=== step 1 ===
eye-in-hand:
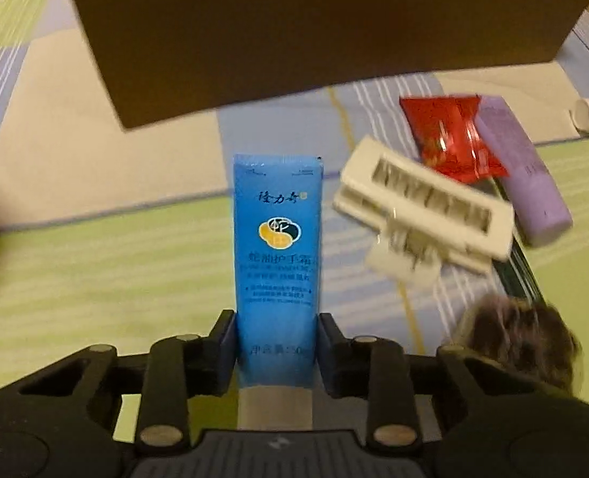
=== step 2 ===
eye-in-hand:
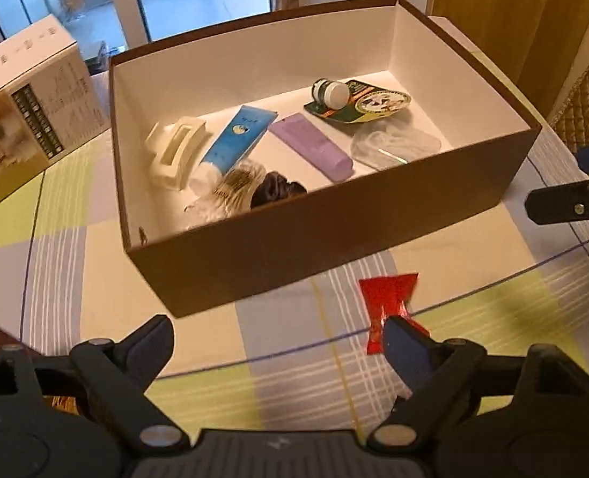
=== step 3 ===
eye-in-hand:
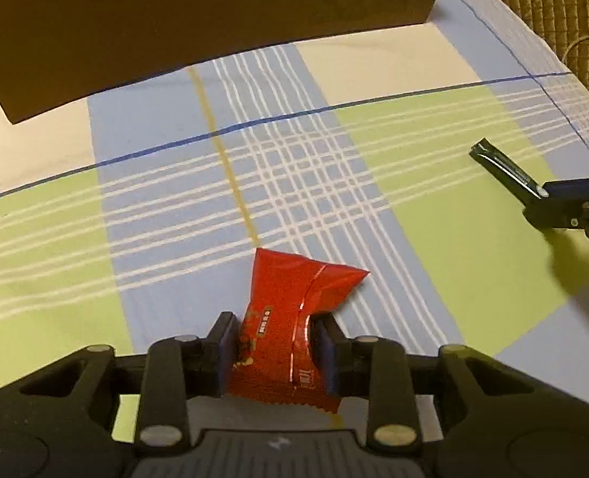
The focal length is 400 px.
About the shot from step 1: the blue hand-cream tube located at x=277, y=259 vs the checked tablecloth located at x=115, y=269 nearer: The blue hand-cream tube.
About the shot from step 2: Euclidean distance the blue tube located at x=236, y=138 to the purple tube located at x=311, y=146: 80 millimeters.
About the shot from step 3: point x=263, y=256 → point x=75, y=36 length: 156 millimeters.
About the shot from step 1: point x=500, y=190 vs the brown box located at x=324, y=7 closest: The brown box located at x=324, y=7.
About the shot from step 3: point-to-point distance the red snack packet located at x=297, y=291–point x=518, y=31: 392 millimeters.
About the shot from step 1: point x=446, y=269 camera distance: 187 millimeters.
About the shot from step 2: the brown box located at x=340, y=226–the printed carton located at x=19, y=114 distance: 357 millimeters.
